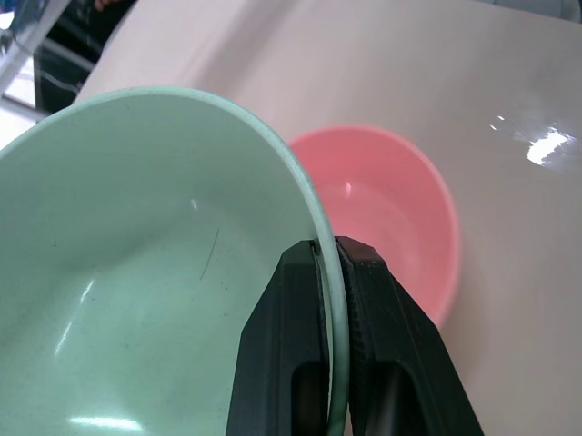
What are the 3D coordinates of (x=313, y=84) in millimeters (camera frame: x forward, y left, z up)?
(302, -19, 115)

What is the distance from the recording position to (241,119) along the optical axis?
86 mm

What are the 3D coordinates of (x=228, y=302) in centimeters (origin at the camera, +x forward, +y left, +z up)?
(12.5, 2.2, -2.9)

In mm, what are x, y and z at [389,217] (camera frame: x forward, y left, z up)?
(213, -59, 1)

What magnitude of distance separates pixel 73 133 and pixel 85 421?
0.335 feet

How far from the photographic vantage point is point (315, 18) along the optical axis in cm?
33.0

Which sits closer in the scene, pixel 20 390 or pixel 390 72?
pixel 20 390

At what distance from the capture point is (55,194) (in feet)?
0.42

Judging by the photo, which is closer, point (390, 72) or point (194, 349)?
point (194, 349)

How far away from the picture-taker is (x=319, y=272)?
7.3 centimetres

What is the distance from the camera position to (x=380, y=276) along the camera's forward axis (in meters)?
0.07

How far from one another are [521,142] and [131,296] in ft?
0.68

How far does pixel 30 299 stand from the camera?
0.14 m

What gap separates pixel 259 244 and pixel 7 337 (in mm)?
103

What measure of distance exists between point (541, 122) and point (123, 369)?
0.760 ft

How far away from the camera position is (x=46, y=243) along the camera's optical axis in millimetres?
136

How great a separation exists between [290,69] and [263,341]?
0.31 m

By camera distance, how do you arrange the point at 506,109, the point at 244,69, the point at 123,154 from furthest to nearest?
the point at 244,69 > the point at 506,109 > the point at 123,154

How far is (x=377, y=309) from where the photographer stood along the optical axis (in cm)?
6.5

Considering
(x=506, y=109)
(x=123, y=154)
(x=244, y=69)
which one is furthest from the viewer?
(x=244, y=69)

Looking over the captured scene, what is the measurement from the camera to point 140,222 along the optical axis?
0.446 feet

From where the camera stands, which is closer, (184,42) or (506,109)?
(506,109)
